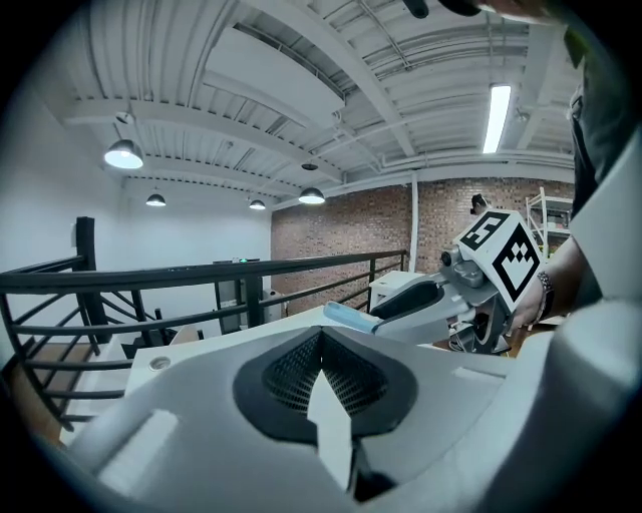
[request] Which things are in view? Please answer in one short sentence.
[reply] The view includes a black railing, hanging lamps, a brick wall, a white shelving unit, a cube with printed markers, and part of a person.
[request] Compared with the surface at 222,258, is the surface at 190,233 farther from the camera?
[reply] No
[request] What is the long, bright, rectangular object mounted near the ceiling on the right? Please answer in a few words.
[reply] A linear ceiling light
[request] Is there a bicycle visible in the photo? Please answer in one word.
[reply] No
[request] How far back from the lens is the brick wall seen at 341,230?
[reply] Approx. 386 cm
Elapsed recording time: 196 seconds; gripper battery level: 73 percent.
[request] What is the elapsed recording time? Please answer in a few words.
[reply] 196 seconds
[request] Farther one, the surface at 424,206 or the surface at 353,225?
[reply] The surface at 353,225
[request] Work out how far the surface at 266,253 is from the camera's viewpoint.
[reply] Approx. 610 cm
